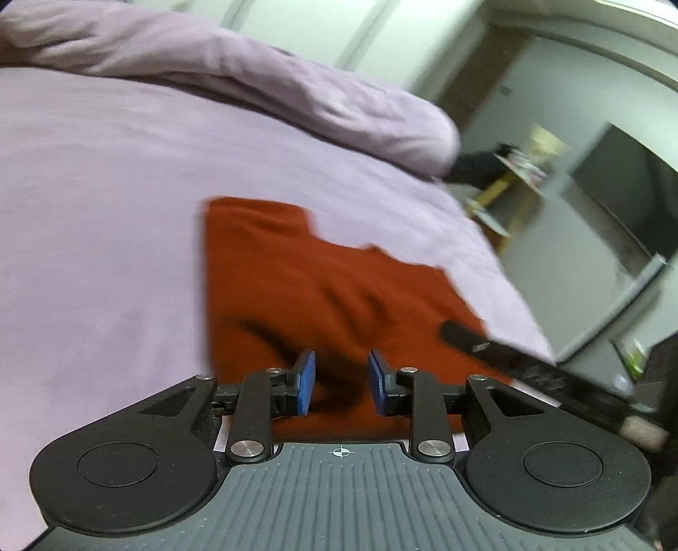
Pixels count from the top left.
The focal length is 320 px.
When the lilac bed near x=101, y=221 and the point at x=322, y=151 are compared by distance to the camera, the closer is the lilac bed near x=101, y=221.
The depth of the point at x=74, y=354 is 0.161 metres.
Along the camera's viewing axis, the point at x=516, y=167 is 1.826 metres out.
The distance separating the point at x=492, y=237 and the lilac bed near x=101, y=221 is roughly 2.342 metres.
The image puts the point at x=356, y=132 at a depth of 0.758 metres.
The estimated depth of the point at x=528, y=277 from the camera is 1.963 metres.
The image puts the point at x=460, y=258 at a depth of 0.600 metres.
